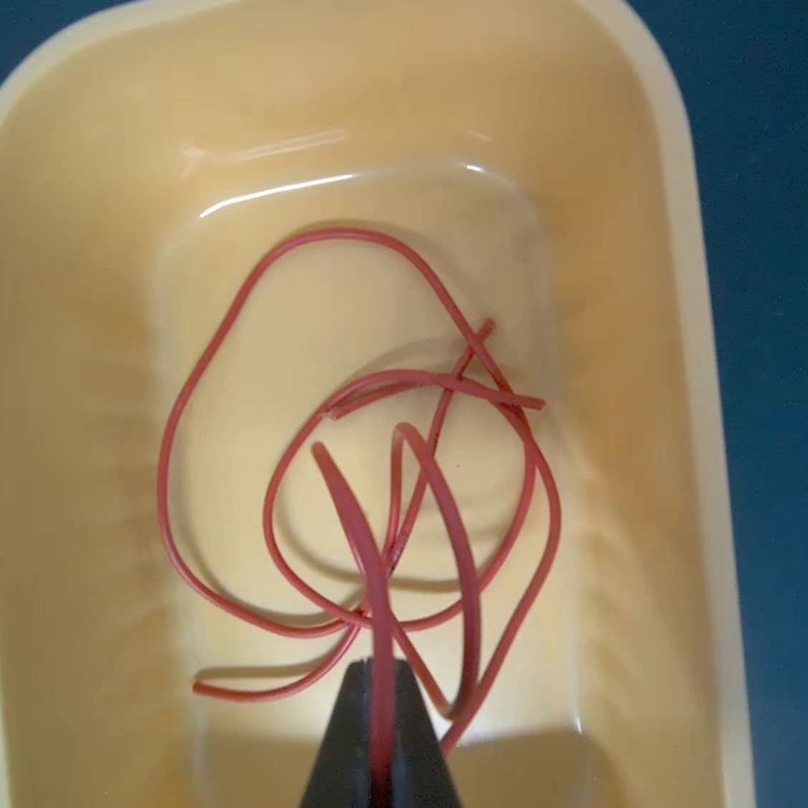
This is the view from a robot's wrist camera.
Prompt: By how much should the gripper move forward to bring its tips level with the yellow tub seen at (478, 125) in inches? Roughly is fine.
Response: 4

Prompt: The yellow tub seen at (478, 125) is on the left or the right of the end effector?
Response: right

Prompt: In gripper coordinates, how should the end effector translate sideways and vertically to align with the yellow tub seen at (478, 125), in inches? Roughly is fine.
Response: right: 1 / up: 4

